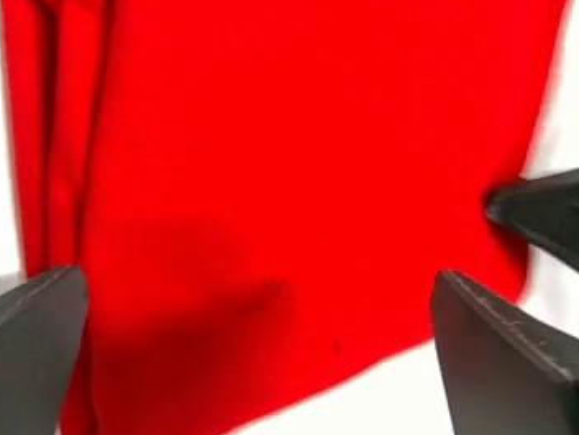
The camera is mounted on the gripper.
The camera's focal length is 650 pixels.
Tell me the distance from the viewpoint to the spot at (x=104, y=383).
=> 17.8 cm
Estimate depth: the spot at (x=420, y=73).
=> 25.2 cm
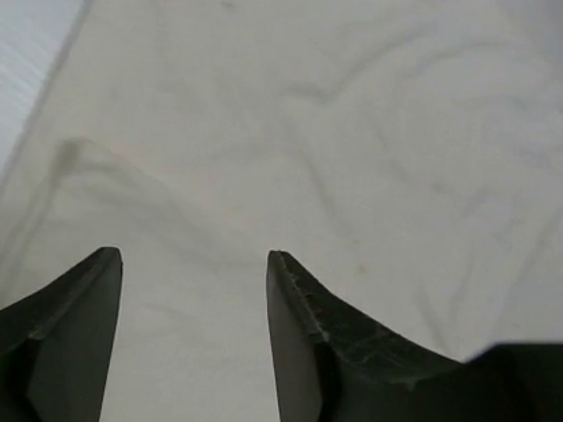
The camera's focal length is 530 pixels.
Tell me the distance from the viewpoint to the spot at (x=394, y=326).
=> 36.8 cm
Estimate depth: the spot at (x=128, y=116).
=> 24.0 cm
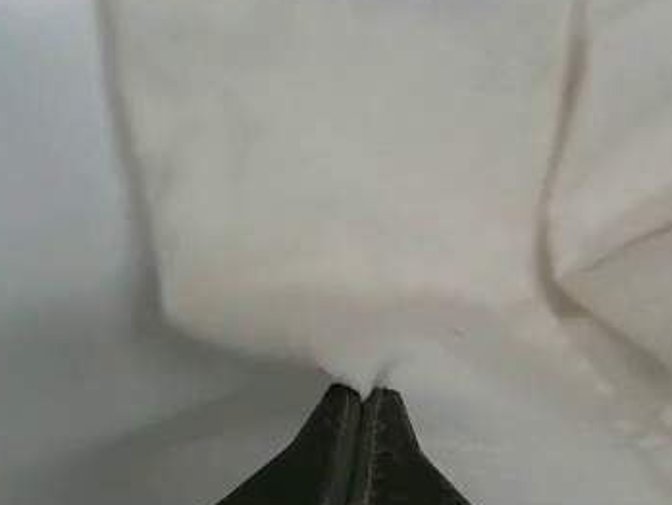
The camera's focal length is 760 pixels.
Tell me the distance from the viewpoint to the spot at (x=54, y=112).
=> 18.7 cm
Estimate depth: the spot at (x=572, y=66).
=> 23.8 cm
